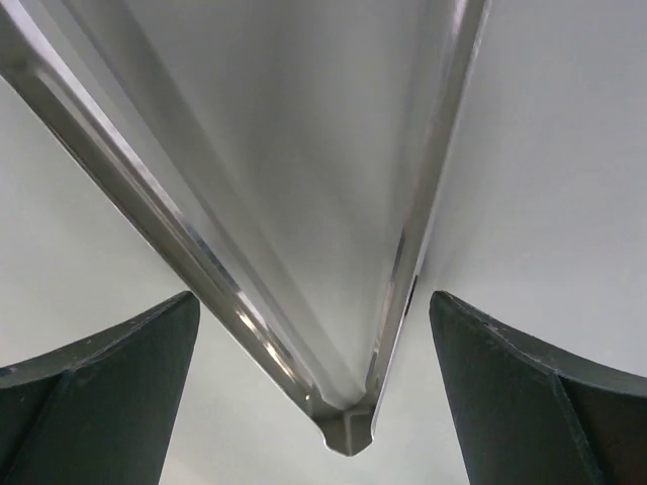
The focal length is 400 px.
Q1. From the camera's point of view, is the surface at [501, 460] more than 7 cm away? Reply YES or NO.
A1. YES

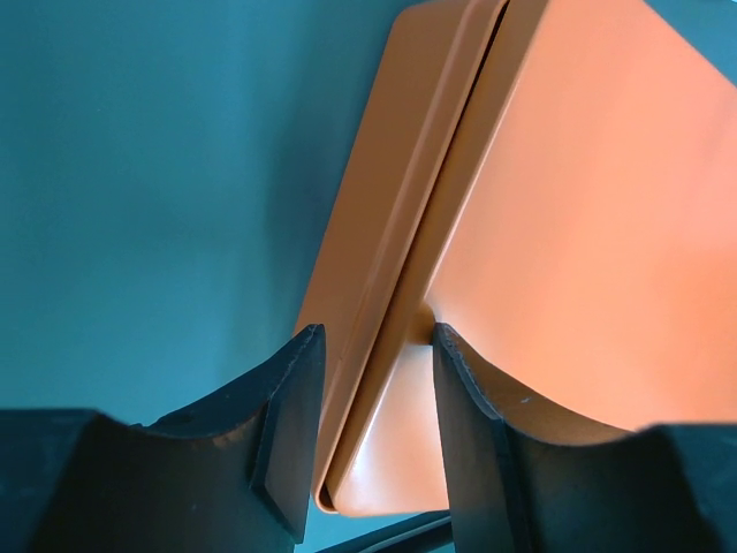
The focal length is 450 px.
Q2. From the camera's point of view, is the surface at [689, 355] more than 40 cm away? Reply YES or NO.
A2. NO

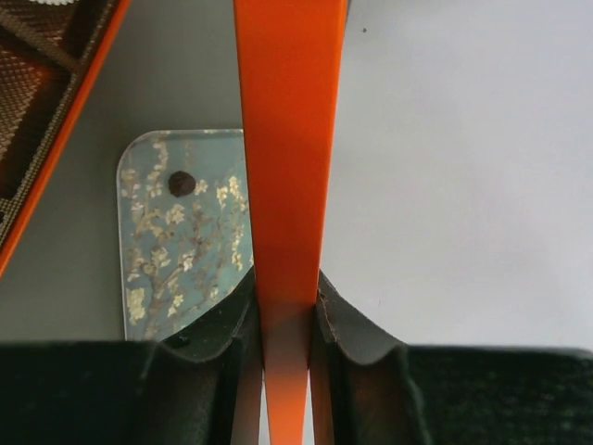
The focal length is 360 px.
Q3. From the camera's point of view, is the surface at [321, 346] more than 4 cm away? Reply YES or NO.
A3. YES

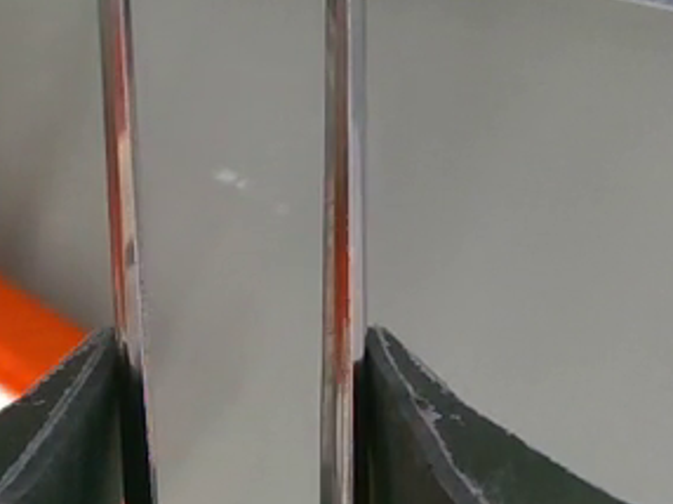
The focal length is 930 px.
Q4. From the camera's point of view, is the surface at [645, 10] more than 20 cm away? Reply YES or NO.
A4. YES

